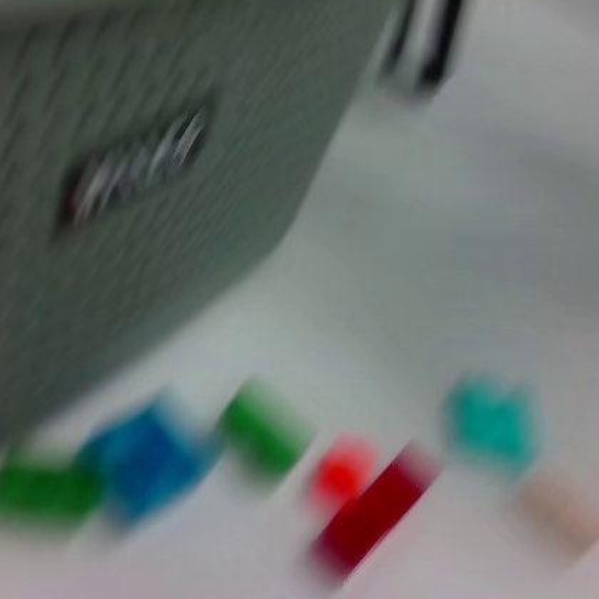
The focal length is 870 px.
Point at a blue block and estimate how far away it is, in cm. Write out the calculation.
Location: (147, 455)
Edge pixels: (120, 421), (180, 494)
Size in pixels = sqrt((180 - 120)^2 + (494 - 421)^2) = 94 px
True size: about 3.2 cm
Depth = focal length * true size / size in pixels = 870 * 3.2 / 94 = 29.6 cm
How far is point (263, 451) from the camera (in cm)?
30.9
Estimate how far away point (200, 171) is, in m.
0.27
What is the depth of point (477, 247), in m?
0.48
